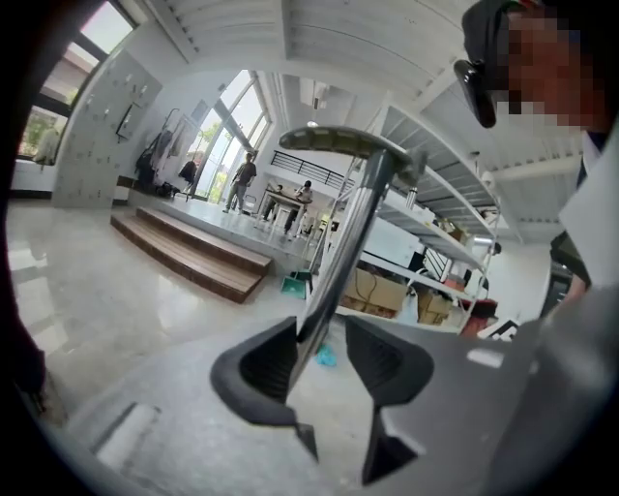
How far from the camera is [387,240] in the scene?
2.913ft

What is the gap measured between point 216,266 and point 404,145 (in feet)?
6.761

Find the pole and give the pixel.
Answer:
[338, 257]

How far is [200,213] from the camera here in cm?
166.2

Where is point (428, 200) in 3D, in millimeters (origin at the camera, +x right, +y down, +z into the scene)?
(1245, -516, 1299)

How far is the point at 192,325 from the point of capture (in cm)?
51.4

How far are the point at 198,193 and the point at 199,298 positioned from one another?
158.61 inches

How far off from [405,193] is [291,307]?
1.644 m

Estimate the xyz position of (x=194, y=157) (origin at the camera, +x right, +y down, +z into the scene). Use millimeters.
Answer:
(-2829, -2140, 2545)

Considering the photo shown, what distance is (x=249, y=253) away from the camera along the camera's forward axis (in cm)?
129.0

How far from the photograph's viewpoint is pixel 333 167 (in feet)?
20.931

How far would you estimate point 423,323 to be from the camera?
105.1cm

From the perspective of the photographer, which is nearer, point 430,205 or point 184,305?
point 184,305

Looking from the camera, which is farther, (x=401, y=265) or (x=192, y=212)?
(x=192, y=212)

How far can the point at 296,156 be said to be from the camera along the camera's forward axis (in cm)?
622.9

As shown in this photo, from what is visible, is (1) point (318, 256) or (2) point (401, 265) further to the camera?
(1) point (318, 256)

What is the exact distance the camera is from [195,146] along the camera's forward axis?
223.5cm

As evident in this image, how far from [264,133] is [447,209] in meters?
6.607
